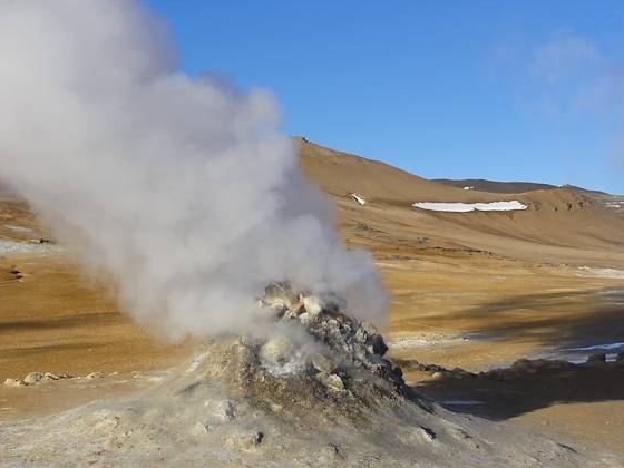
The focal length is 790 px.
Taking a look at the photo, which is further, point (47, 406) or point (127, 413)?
point (47, 406)

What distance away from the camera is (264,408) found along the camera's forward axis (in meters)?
8.71

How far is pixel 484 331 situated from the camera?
24.8 meters

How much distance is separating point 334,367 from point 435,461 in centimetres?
175

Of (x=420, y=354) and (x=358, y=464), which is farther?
(x=420, y=354)

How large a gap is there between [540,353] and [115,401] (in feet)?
43.3

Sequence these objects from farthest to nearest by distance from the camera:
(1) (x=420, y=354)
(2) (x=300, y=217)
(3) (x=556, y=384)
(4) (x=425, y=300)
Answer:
1. (4) (x=425, y=300)
2. (1) (x=420, y=354)
3. (3) (x=556, y=384)
4. (2) (x=300, y=217)

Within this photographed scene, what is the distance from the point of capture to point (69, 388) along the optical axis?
43.7 feet

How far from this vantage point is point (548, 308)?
3115cm

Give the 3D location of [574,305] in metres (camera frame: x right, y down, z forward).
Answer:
(10.35, 2.85, 31.56)

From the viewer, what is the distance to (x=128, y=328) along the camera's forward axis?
25.0m

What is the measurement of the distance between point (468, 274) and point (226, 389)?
44.3 metres

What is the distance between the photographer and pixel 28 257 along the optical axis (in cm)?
4539

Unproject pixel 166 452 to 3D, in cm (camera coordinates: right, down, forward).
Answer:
(-149, 224, 798)

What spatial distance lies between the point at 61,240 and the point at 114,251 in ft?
4.72

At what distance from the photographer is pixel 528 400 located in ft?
43.9

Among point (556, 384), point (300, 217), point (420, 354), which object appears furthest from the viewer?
point (420, 354)

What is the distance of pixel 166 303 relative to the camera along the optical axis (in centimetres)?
1021

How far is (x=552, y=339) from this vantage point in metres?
22.8

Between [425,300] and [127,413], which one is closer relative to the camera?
[127,413]

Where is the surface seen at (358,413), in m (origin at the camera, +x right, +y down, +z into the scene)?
(0.53, 2.07, 9.05)

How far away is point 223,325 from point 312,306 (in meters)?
1.17

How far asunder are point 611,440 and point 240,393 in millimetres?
5124
